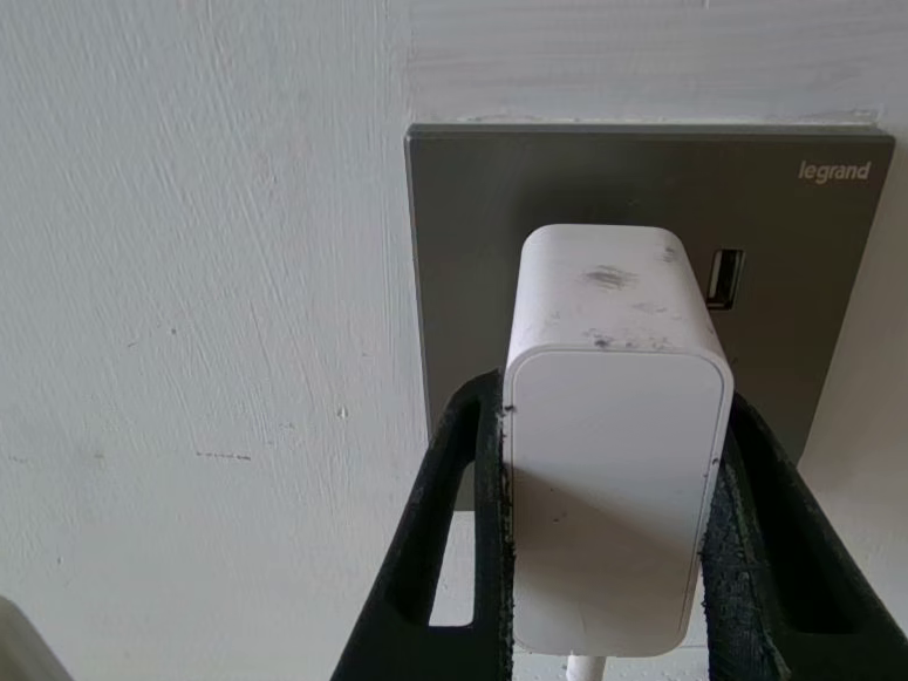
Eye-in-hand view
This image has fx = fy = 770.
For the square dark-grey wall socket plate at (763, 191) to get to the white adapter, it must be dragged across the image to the left.
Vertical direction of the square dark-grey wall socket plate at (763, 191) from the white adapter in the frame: up
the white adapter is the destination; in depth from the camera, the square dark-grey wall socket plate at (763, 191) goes closer
